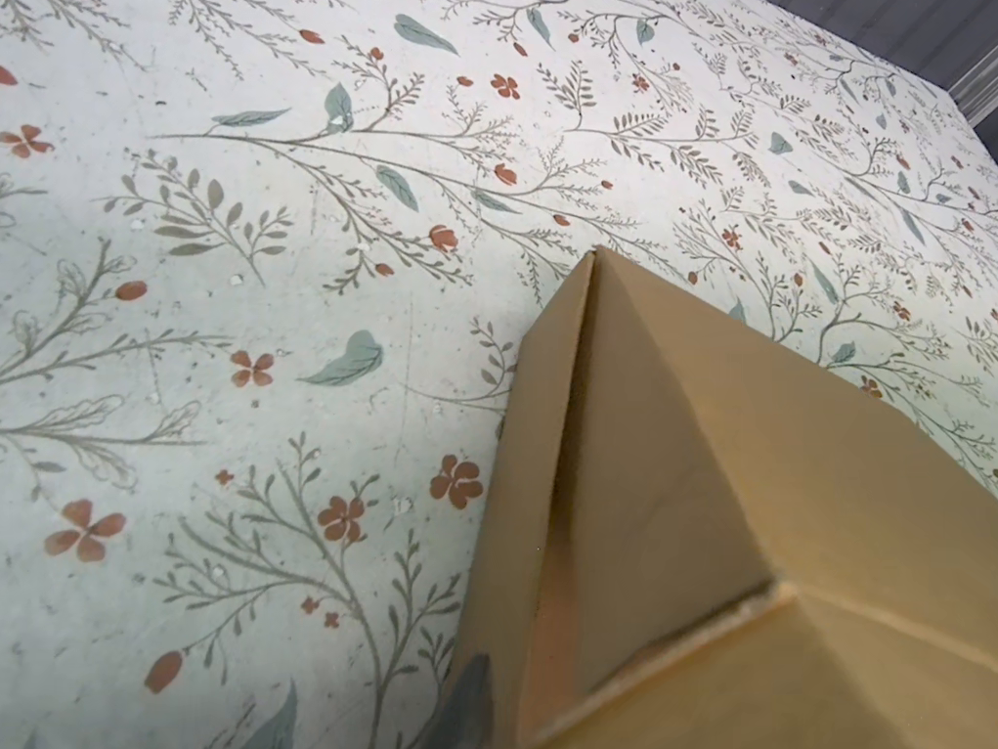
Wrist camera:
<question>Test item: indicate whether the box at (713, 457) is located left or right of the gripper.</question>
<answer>right</answer>
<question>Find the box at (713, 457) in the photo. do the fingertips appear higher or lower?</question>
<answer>lower</answer>
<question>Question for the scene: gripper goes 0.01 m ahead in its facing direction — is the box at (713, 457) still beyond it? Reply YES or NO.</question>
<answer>YES</answer>
